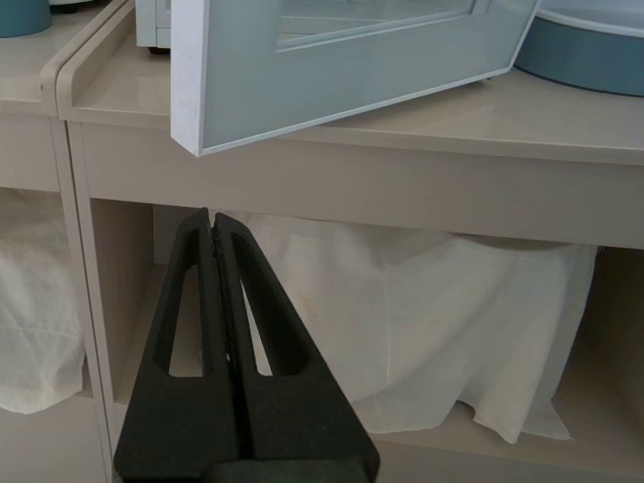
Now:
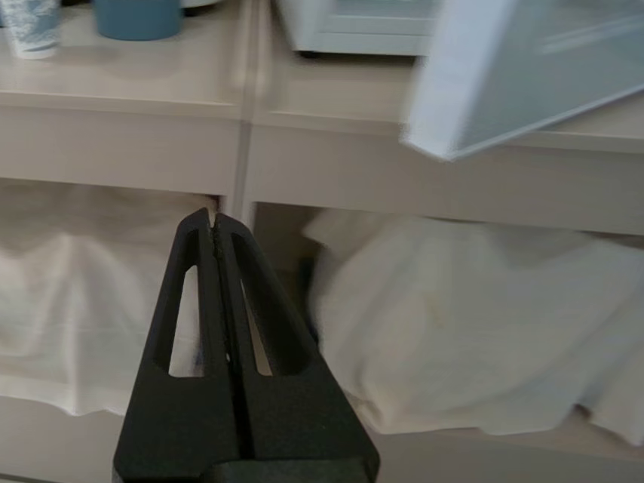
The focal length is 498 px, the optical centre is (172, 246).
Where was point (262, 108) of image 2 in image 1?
[68, 104]
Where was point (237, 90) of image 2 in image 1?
[41, 87]
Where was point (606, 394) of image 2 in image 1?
[486, 391]
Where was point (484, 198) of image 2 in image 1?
[308, 195]
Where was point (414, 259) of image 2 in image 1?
[283, 256]
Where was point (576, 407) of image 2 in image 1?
[460, 405]
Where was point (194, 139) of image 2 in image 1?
[19, 137]
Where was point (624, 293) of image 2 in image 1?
[484, 291]
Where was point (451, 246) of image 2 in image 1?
[317, 244]
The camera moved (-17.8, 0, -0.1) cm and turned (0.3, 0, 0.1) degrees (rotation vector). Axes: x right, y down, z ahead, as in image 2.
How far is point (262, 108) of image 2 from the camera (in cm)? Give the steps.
In image 1: (68, 104)
Lens distortion: small
Without the rotation = (68, 104) rotated by (-0.3, 0, -0.1) degrees = (68, 107)
Disparity in x = 68 − 262 = -194 px
Pixels from centre = 68 − 172 = -104 px
Depth = (focal length × move right − pixels from centre × move ahead) ÷ disparity = (498 × (-17.8) − (-104) × (-0.1)) ÷ (-194) = (-8864.4 − 10.4) ÷ (-194) = -8874.8 ÷ (-194) = 45.7 cm
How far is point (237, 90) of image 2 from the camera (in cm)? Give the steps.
In image 1: (41, 87)
Lens distortion: small
Without the rotation = (41, 87) rotated by (-0.3, 0, -0.1) degrees = (41, 90)
Disparity in x = 41 − 237 = -196 px
Pixels from centre = 41 − 172 = -131 px
Depth = (focal length × move right − pixels from centre × move ahead) ÷ disparity = (498 × (-17.8) − (-131) × (-0.1)) ÷ (-196) = (-8864.4 − 13.1) ÷ (-196) = -8877.5 ÷ (-196) = 45.3 cm
